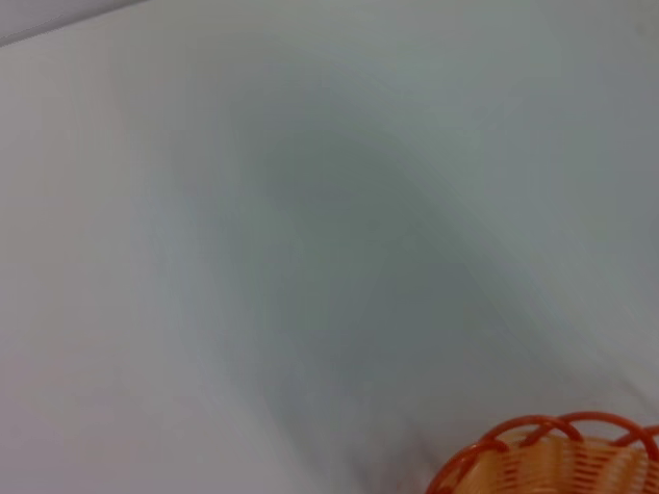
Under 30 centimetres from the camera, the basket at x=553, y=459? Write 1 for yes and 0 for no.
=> 1
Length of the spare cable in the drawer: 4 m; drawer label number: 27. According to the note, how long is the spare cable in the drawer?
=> 4 m
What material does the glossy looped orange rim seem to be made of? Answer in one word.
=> Plastic
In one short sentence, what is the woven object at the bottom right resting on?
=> It is resting on a pale, plain surface.
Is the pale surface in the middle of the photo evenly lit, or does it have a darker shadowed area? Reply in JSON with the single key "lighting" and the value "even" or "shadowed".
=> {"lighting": "shadowed"}
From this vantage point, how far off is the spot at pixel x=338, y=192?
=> 31.4 centimetres.
